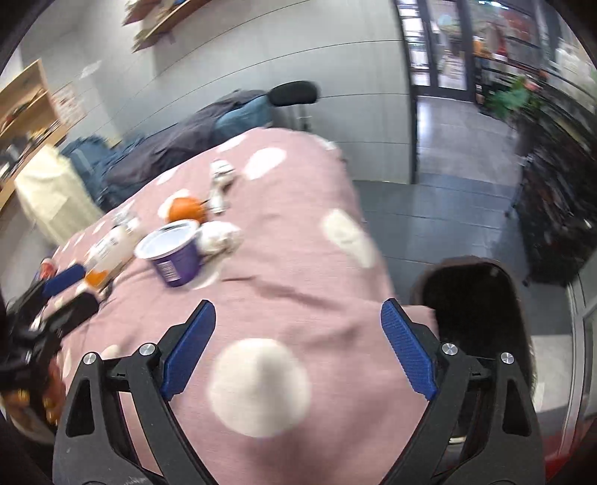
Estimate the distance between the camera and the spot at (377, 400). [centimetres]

About 11.9cm.

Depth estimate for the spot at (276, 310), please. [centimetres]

It's about 16.4cm away.

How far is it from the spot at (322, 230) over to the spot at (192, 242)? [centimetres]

About 16.5cm, straight-line.

